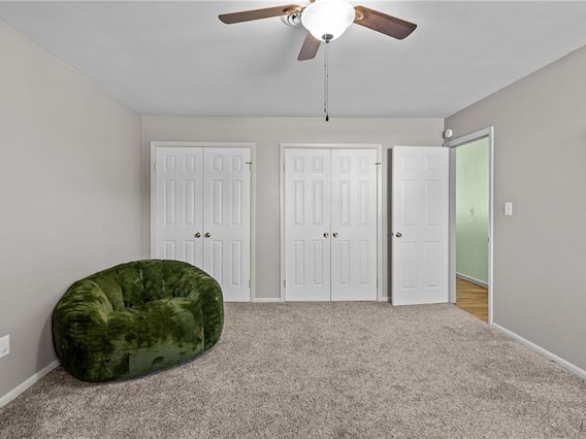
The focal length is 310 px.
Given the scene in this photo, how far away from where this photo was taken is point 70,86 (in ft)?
8.38

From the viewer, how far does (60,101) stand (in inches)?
95.7

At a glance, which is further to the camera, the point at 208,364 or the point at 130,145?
the point at 130,145

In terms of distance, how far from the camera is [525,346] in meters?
2.83

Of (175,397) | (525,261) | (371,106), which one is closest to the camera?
(175,397)

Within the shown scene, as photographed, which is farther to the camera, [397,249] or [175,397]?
[397,249]

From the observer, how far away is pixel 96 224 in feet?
9.73

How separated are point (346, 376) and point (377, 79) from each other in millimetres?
2505

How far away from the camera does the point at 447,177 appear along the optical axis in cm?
404

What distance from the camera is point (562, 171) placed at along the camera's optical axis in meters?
2.48

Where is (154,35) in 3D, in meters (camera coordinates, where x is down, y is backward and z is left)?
(-1.25, -2.10, 0.94)

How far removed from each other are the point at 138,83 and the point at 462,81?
9.92 ft

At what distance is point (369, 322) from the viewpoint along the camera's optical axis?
3.37m

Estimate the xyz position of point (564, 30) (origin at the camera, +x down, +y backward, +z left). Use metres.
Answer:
(-1.24, -2.11, -1.77)

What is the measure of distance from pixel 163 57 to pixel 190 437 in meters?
2.57

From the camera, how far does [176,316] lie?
2262mm

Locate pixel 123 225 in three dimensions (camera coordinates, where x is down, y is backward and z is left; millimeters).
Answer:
(65, -3497, 1925)

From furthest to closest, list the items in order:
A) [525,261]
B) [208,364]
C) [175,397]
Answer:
1. [525,261]
2. [208,364]
3. [175,397]

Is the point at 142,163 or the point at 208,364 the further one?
the point at 142,163

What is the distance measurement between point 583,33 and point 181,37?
270cm

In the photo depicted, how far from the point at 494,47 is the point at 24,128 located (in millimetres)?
3349

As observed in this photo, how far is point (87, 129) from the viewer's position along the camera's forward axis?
9.20 ft

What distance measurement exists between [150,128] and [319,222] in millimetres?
2488
